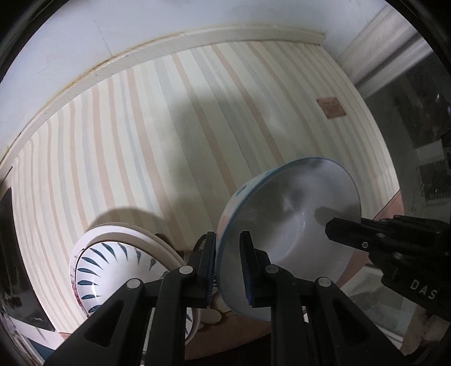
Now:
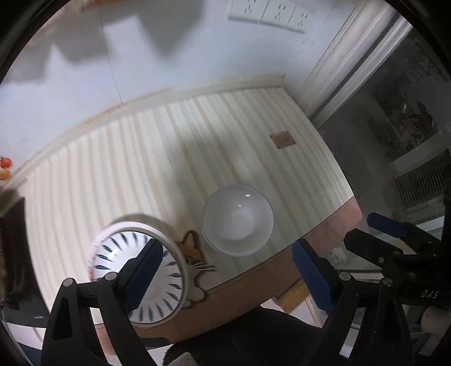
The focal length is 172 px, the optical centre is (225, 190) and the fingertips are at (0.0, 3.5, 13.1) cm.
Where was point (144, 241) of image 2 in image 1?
[134, 255]
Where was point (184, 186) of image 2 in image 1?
[196, 163]
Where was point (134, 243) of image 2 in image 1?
[123, 255]
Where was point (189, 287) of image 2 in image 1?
[202, 309]
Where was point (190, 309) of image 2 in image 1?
[203, 332]
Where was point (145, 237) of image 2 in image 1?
[134, 250]
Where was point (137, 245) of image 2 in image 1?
[127, 259]
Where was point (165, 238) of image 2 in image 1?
[162, 250]
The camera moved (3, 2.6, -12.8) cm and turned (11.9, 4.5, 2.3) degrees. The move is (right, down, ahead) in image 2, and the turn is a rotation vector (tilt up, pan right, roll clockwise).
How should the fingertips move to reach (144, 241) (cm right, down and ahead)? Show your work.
Match in image 1: (134, 255)
Lens distortion: noticeable, but triangulation still works here
With the camera's turn undone = (134, 255) rotated by (-11.9, -4.5, -2.3) degrees = (108, 309)
Parallax in y = 309 - 241 = 68 px
Pixels from centre = 309 - 190 = 119 px
Depth = (focal length * move down - pixels from centre * move ahead) / parallax = (172 * 2.6 - 119 * (-12.8)) / 68 = (447.2 - (-1523.2)) / 68 = 1970.4 / 68 = 29.0 cm
Right of the camera: about -15.4 cm
Down from the camera: about 9.6 cm
From the fingertips = (right, down, depth) - fingertips = (-15.4, 9.6, 29.0) - (0.0, 3.5, 13.1) = (-15.4, 6.1, 15.9) cm
Between the fingers? no
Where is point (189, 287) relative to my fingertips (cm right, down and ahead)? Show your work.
Match in image 1: (202, 309)
Lens distortion: too large to triangulate
Estimated depth: about 28.9 cm
Right of the camera: about -7.0 cm
Down from the camera: about 18.7 cm
From the fingertips = (right, down, depth) - fingertips = (-7.0, 18.7, 28.9) - (0.0, 3.5, 13.1) = (-7.0, 15.2, 15.8) cm
Between the fingers? no
